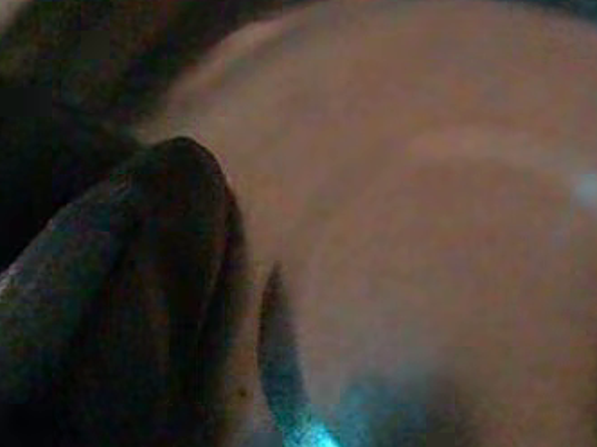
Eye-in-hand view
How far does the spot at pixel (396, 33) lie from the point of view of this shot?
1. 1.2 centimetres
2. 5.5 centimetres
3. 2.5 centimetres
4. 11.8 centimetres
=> 4.
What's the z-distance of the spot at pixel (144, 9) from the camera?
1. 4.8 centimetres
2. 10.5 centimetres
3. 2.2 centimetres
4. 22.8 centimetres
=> 2.
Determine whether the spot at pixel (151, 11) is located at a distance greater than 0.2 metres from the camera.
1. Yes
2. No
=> 2.
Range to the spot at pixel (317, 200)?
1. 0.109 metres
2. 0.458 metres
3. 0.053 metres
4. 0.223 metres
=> 1.
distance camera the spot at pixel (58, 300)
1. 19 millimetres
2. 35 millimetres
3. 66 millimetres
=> 3.
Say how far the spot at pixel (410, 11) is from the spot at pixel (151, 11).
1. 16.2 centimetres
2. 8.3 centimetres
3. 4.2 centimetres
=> 3.
